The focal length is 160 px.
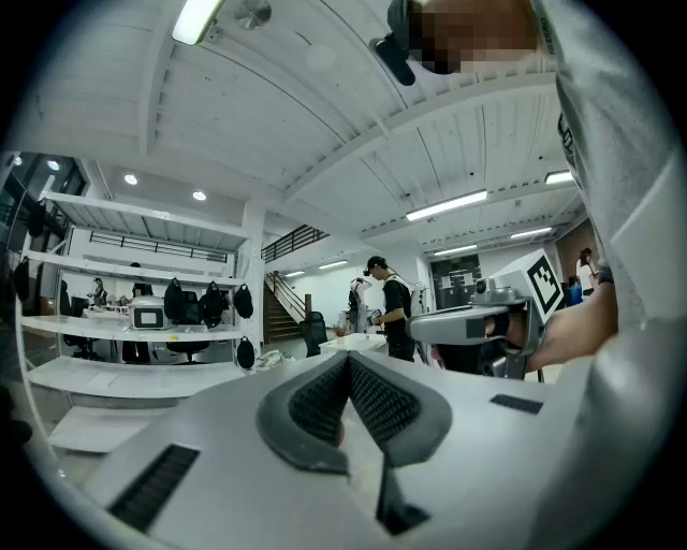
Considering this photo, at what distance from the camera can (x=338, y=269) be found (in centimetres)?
519.0

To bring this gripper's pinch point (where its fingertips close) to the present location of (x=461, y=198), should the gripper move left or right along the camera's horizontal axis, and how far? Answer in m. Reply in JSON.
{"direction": "right", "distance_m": 1.537}

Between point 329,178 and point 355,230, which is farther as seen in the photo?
point 355,230

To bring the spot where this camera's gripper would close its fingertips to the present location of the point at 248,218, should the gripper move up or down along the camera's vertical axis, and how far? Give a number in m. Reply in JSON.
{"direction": "up", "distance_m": 0.757}

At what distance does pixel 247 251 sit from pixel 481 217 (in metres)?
4.452

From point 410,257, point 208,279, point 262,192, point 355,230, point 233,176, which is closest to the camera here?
point 208,279

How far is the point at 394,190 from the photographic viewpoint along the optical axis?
2.271 m

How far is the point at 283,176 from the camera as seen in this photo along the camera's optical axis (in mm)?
1904

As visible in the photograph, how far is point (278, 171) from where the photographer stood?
1.796 m

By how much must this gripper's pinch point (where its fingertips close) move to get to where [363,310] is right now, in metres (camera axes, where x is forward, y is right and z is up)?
(4.016, 0.492, -0.916)

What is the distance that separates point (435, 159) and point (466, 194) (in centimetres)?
61.8

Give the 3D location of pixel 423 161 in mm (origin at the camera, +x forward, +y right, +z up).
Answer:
(1678, 1001, 1421)

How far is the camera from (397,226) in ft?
10.456

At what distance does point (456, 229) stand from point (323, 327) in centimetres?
389.7

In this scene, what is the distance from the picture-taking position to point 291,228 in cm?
564.8

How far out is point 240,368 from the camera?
1286 millimetres

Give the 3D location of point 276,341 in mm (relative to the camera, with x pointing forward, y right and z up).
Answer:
(3890, -1783, -1772)

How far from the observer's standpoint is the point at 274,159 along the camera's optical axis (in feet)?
5.244

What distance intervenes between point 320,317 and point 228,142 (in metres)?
2.632

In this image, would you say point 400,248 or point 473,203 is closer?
point 473,203

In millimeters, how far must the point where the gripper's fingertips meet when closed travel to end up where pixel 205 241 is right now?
1861

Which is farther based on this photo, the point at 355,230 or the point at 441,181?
the point at 355,230

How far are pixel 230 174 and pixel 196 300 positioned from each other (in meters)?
1.859

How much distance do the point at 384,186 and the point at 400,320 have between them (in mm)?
1892

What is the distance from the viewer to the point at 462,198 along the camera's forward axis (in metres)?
1.735

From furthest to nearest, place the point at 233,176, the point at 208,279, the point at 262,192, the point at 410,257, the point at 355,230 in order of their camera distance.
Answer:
the point at 410,257 → the point at 355,230 → the point at 262,192 → the point at 233,176 → the point at 208,279

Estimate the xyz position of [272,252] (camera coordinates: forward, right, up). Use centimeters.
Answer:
(647.5, -305.1, 88.8)
